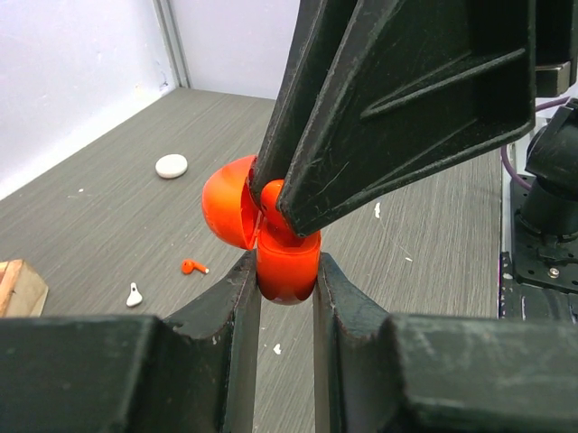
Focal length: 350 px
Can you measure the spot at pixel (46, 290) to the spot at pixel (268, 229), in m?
0.409 m.
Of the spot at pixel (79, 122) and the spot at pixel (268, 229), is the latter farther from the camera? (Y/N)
N.
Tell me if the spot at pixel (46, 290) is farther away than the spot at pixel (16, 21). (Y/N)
N.
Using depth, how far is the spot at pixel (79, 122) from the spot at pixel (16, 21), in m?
0.178 m.
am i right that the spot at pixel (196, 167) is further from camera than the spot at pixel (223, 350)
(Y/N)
Y.
